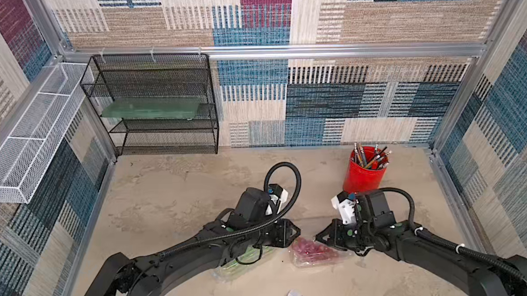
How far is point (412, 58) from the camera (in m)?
1.007
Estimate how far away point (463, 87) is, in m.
1.057
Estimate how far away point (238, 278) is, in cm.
92.3
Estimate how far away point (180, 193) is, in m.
1.147
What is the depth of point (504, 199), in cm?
93.4
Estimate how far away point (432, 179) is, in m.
1.141
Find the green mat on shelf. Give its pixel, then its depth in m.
(124, 108), 0.993 m
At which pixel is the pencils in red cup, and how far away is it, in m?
(379, 160), 0.985 m
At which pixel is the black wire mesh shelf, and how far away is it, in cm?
(162, 105), 100.3 cm
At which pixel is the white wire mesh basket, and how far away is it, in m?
(10, 180), 0.704 m
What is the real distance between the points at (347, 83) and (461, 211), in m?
0.561
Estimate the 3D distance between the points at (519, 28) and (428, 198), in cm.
51.7
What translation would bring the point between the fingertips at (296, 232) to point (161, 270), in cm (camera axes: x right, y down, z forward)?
-23.5, 0.0, -36.6
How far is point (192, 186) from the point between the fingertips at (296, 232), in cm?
44.1
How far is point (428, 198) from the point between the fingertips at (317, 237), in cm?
45.1
